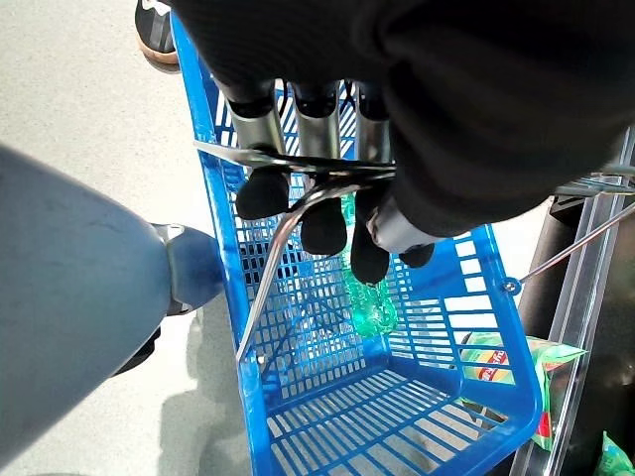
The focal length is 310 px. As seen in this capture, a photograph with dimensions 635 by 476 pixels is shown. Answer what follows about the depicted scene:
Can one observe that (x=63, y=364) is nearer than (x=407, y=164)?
No

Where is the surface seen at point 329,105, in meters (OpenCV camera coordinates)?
(0.002, -0.058, 0.119)

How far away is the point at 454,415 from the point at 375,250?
350 millimetres

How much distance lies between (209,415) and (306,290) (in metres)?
0.295

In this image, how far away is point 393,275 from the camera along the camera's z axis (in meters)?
0.482

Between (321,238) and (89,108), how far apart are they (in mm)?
626

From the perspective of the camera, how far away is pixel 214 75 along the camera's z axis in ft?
0.293

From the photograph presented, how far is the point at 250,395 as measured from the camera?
23.7 cm

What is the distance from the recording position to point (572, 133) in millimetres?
49

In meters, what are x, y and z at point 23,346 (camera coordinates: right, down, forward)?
(-0.095, 0.029, 0.097)

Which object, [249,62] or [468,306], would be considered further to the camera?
[468,306]

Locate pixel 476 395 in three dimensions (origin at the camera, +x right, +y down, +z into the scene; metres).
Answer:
(0.180, 0.165, 0.368)

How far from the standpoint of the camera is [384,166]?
4.57 inches

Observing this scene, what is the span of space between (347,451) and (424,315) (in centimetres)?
21.4

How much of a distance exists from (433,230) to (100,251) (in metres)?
0.134

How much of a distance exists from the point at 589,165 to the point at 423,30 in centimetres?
3.8

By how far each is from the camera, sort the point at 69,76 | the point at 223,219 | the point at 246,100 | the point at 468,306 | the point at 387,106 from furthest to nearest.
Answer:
the point at 69,76 > the point at 468,306 > the point at 223,219 > the point at 246,100 > the point at 387,106

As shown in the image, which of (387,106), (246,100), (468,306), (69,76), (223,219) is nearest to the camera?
(387,106)

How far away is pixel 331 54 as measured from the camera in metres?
0.068

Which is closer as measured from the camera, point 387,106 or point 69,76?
point 387,106

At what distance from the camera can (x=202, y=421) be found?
53.7cm

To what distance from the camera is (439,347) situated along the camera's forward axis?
42.3cm

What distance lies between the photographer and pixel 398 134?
71 mm
